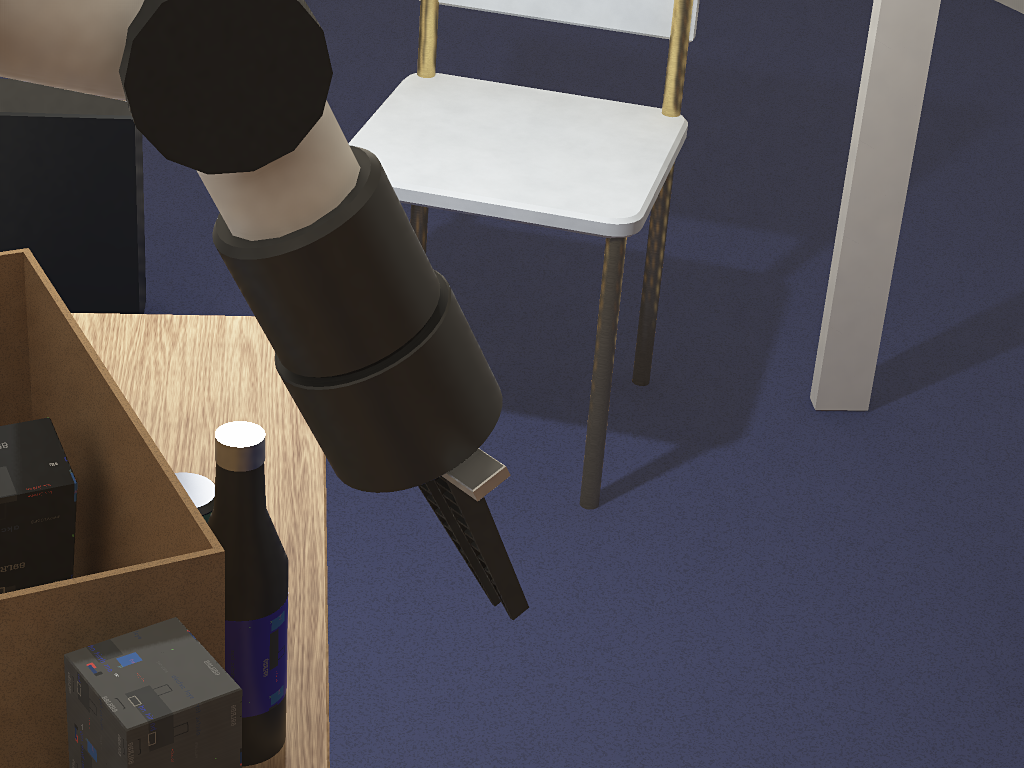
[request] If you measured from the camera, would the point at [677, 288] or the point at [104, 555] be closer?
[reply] the point at [104, 555]
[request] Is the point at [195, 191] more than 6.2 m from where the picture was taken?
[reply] no
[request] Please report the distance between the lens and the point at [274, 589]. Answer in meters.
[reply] approximately 1.26 m
